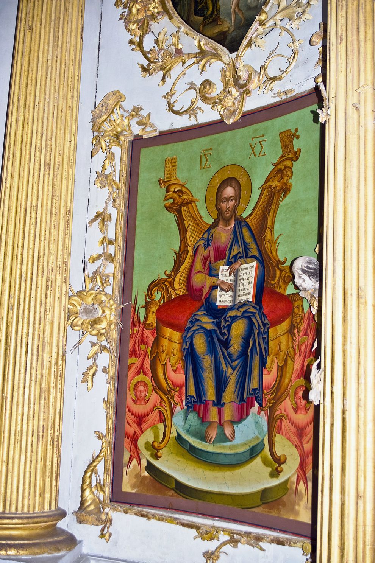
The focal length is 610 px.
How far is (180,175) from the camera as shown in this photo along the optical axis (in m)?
4.47

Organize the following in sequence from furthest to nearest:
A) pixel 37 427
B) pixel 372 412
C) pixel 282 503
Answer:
pixel 37 427 → pixel 282 503 → pixel 372 412

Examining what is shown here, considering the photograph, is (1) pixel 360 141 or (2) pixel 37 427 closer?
(1) pixel 360 141

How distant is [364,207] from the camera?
3068mm

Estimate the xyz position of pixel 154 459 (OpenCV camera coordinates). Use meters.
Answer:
(-0.23, 1.22, 4.15)

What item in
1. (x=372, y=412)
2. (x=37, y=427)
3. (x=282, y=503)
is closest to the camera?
(x=372, y=412)

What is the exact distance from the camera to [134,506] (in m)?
4.14

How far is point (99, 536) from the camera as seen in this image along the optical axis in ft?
13.8

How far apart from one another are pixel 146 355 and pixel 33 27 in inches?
107

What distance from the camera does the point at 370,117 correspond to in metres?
3.16

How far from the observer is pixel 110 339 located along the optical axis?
4.47 m

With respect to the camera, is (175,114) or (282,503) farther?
(175,114)

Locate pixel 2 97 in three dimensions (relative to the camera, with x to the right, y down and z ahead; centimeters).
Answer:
(-150, -149, 493)

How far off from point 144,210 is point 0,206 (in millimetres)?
1069

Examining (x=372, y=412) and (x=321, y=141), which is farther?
(x=321, y=141)

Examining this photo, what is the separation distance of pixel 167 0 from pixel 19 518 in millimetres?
3958

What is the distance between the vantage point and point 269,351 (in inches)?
151

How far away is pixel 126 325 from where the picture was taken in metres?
4.47

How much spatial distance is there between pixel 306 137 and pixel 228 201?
685mm

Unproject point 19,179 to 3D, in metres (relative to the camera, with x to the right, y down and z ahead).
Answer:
(-1.26, -0.77, 4.54)

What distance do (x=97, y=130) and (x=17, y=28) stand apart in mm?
1040

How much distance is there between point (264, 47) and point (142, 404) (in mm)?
2647

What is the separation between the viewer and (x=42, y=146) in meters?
4.59
